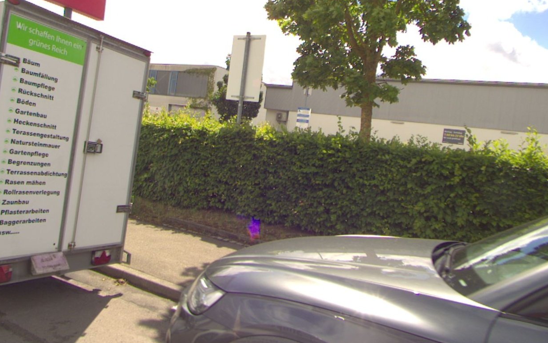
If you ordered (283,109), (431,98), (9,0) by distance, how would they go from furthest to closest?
(283,109) > (431,98) > (9,0)

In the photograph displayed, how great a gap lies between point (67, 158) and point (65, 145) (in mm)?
108

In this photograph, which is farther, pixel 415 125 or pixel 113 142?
pixel 415 125

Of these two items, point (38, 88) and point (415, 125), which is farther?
point (415, 125)

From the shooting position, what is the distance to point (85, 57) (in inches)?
140

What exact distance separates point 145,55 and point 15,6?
129 centimetres

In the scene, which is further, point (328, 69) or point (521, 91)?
point (521, 91)

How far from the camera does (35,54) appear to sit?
3198 mm

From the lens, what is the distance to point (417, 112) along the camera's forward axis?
40.0 meters

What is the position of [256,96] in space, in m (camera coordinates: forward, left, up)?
(8.13, 0.34, 1.34)

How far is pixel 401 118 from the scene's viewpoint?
134 feet

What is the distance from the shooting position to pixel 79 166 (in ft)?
12.1

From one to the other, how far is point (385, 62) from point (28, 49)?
556 centimetres

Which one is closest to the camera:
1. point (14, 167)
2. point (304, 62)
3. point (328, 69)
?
point (14, 167)

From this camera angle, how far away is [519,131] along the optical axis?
36.4 m

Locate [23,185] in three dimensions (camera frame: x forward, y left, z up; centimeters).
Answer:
(322, 190, -10)

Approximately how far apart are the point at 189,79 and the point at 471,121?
102 ft

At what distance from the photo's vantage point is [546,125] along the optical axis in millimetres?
35606

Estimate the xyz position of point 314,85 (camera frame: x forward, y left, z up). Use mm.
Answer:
(8084, -747, 1528)

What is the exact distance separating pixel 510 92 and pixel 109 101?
39.3 m

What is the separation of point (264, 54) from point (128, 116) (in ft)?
14.3

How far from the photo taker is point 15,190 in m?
3.18

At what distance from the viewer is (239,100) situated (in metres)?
8.31
